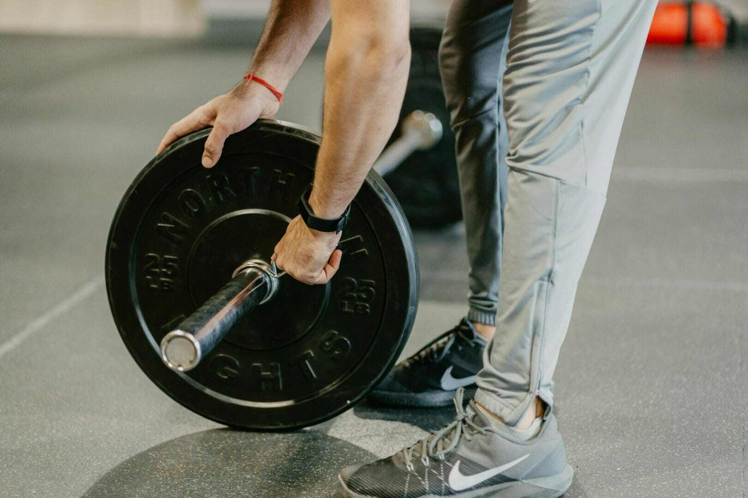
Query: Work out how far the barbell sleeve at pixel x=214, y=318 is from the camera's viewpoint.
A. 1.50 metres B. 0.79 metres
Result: A.
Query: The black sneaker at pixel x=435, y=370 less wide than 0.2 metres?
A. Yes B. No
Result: A.
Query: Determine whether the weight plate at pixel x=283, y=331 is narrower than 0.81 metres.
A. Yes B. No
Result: A.
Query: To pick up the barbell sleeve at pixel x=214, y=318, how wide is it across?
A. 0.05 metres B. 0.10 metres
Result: A.
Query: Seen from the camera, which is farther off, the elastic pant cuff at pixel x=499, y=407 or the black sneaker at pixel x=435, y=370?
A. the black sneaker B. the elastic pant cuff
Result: A.
